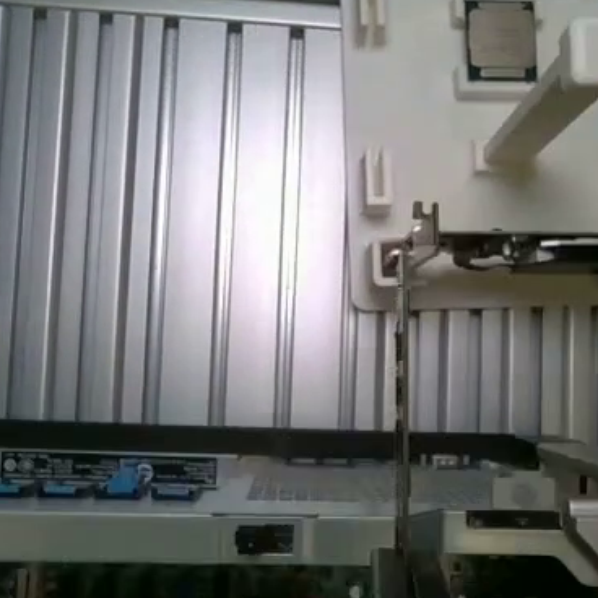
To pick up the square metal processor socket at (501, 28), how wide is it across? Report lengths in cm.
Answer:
The square metal processor socket at (501, 28): about 4.3 cm.
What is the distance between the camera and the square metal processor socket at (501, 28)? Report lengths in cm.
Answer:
Looks like 39.8 cm.
